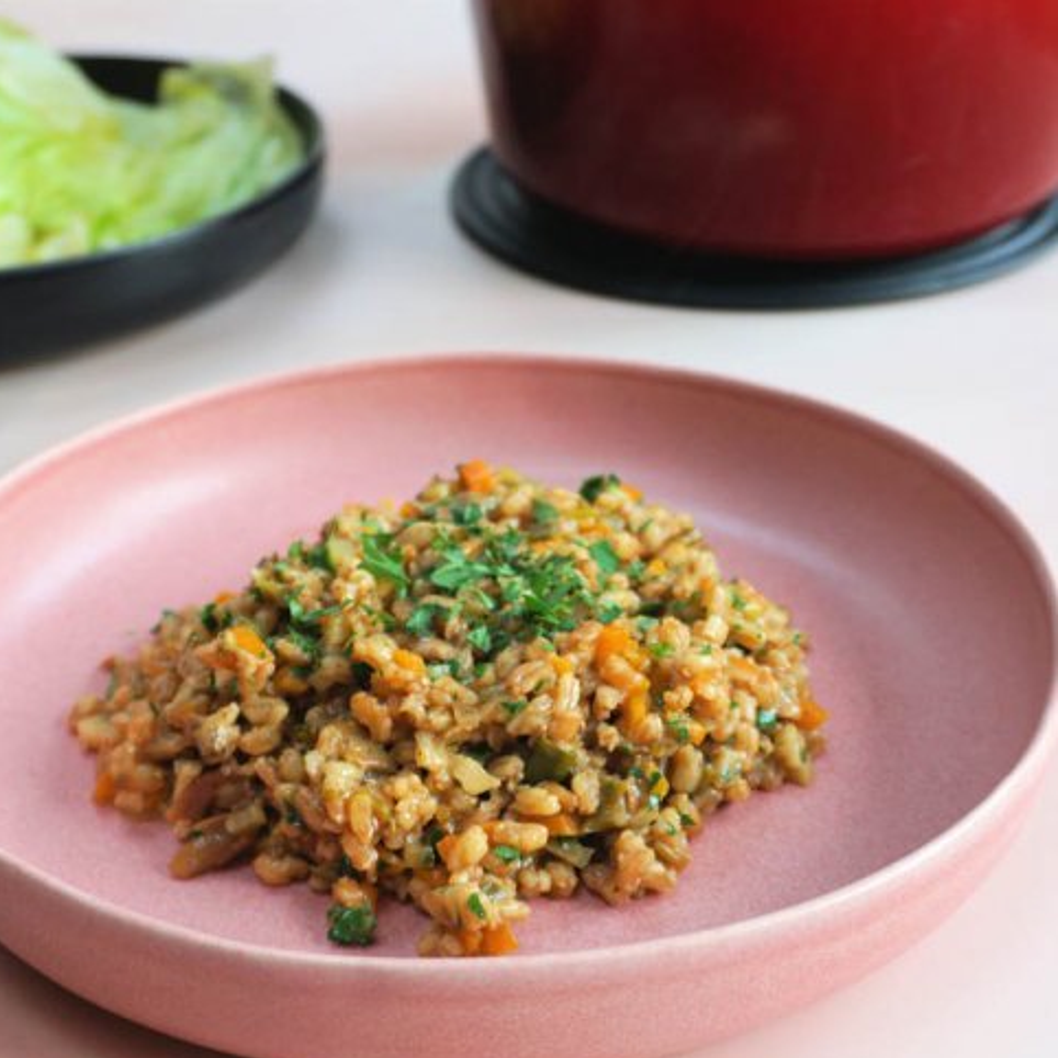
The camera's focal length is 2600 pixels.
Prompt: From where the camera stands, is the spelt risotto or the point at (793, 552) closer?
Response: the spelt risotto

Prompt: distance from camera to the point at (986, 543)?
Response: about 21.5 in

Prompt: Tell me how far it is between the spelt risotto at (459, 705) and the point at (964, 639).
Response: about 4.8 in

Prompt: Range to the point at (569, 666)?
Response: about 18.6 in

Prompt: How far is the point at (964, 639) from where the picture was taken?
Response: about 21.1 in

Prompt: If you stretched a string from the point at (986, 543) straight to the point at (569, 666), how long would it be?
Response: about 4.6 in

